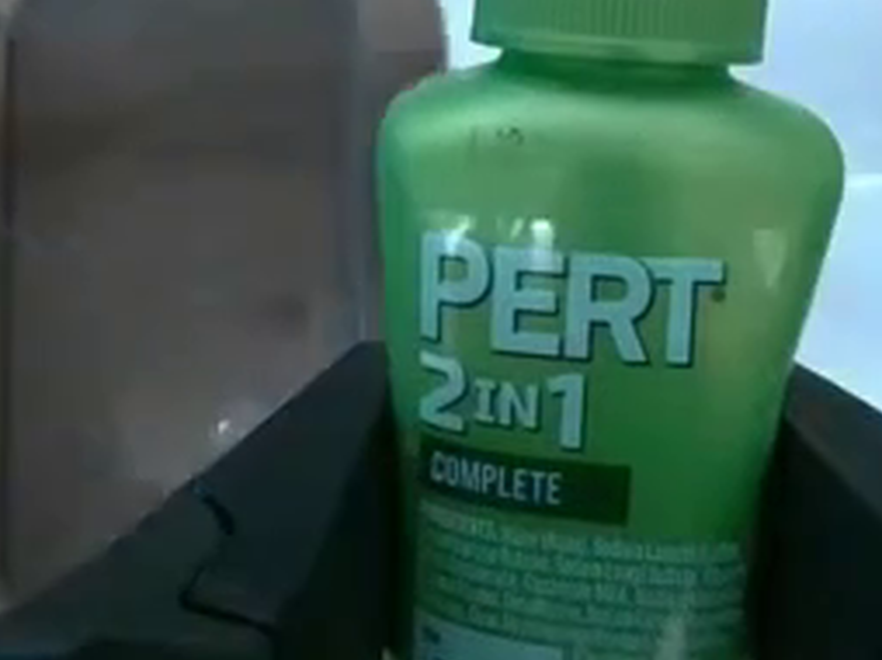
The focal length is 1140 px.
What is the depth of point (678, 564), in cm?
8.2
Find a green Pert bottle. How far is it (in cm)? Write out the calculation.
Location: (602, 182)
Edge pixels: (386, 337), (792, 345)
Size in pixels = √((792 - 386)² + (345 - 337)²) = 406 px
True size ≈ 3.0 cm
Depth = focal length × true size / size in pixels = 1140 × 3.0 / 406 = 8.4 cm
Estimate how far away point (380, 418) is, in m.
0.09
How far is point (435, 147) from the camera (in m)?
0.08
